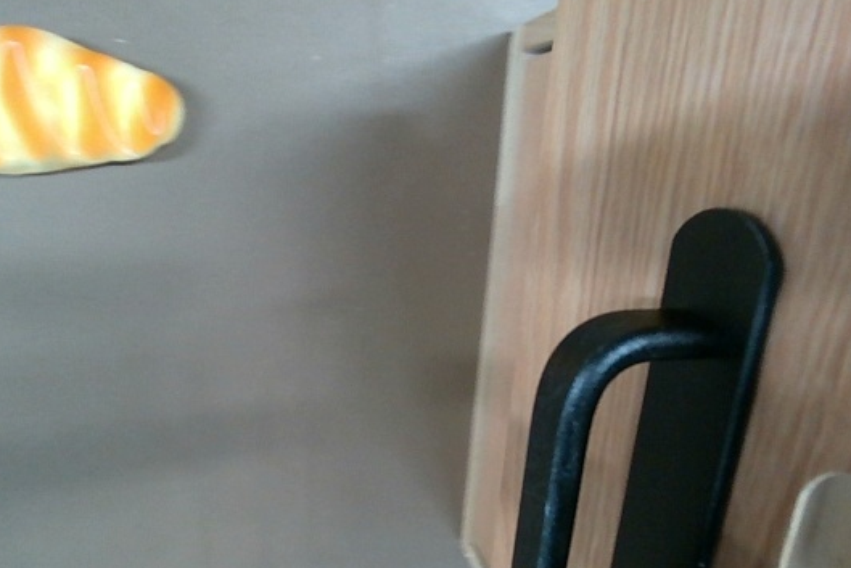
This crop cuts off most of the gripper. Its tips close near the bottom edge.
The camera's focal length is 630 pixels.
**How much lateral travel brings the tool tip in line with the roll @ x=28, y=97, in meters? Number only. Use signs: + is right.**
-0.155

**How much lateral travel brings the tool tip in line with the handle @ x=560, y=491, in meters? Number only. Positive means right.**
0.045

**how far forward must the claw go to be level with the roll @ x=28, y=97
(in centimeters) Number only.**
14.1

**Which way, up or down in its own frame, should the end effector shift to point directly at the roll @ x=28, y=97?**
up

